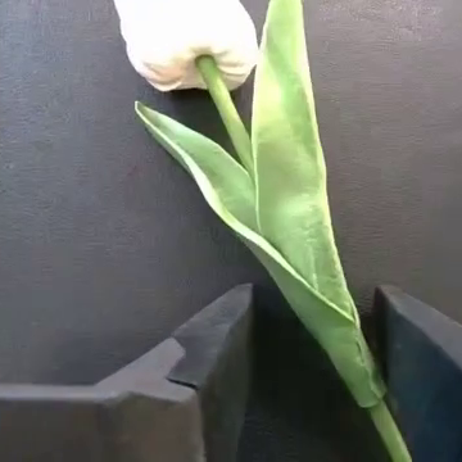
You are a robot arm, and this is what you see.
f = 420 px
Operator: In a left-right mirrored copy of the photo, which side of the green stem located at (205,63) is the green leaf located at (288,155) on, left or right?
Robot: left
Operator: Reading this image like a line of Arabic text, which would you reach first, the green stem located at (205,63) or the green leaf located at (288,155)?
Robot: the green leaf
